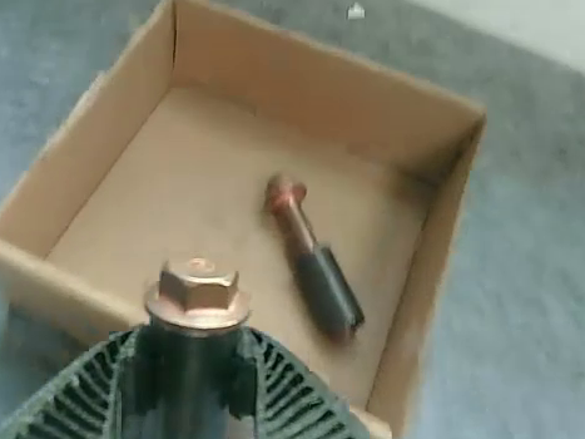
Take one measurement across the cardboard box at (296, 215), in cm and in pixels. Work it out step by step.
Physical size: about 15.7 cm
Edge pixels: (49, 141), (445, 260)
Size in the image = sqrt((445 - 49)^2 + (260 - 141)^2) = 413 px
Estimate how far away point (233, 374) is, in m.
0.112
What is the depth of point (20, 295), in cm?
22.2
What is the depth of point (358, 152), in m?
0.288
